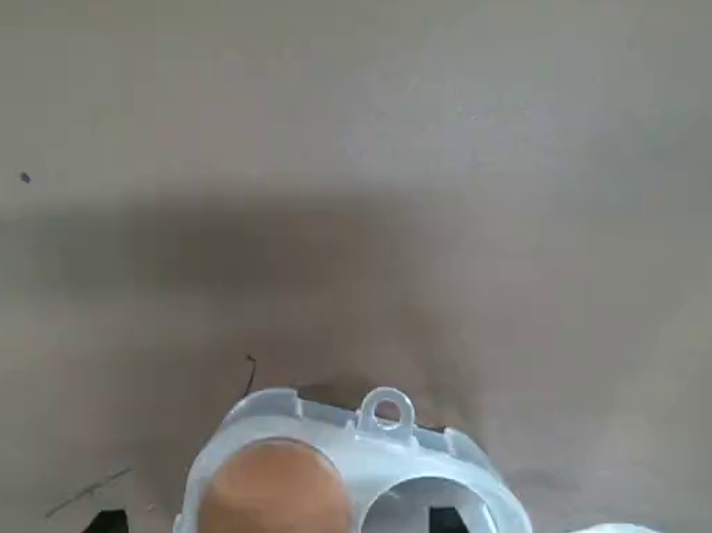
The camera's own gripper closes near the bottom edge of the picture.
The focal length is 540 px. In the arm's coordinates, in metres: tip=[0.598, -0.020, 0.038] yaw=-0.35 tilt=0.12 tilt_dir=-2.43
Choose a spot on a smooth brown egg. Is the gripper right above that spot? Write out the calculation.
Smooth brown egg: pixel (273, 521)
Spot straight below the gripper: (283, 514)
Gap right in the image ≈ 0.000 m
Gap up in the image ≈ 0.009 m
Image right, in the arm's axes = (cos(yaw), sin(yaw)) = (cos(-0.35), sin(-0.35)) = (0.939, -0.343)
Image up, in the arm's axes = (-sin(yaw), cos(yaw)) = (0.343, 0.939)
Move = gap right × image right + gap up × image up = 0.000 × (0.939, -0.343) + 0.009 × (0.343, 0.939) = (0.003, 0.008) m
Goal = tip + move = (0.598, -0.020) + (0.003, 0.008) = (0.601, -0.012) m
Distance to move = √(0.003² + 0.008²) = 0.009 m
Lined up (within 0.02 m)? 0.009 < 0.02, so yes
